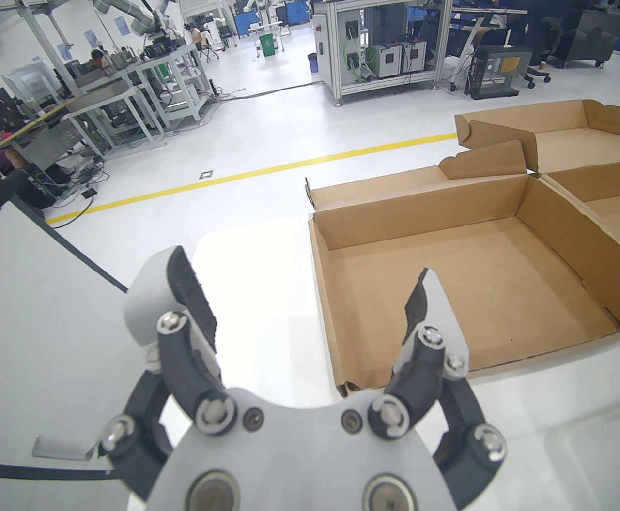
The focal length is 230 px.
Which of these is closer to the viewer: the point at (467, 320) or the point at (143, 87)?
Answer:
The point at (467, 320), by the look of it.
Estimate depth: the point at (467, 289).
Answer:
It's roughly 0.275 meters from the lens.
Does the camera see the point at (473, 225) at a greater distance than the point at (472, 36)?
Answer:
No
What depth does the camera see the point at (454, 174) at?
Answer:
Approximately 0.452 meters.
